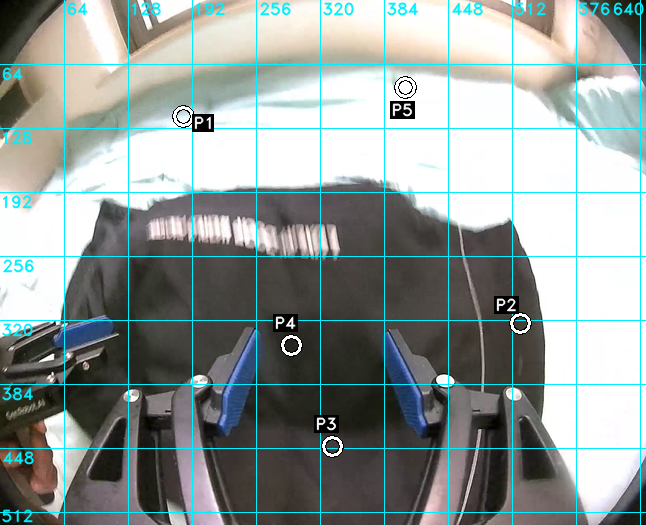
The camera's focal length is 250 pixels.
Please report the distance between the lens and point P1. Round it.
0.38 metres
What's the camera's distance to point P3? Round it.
0.14 metres
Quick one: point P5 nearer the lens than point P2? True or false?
false
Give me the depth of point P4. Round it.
0.16 metres
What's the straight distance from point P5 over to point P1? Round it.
0.42 metres
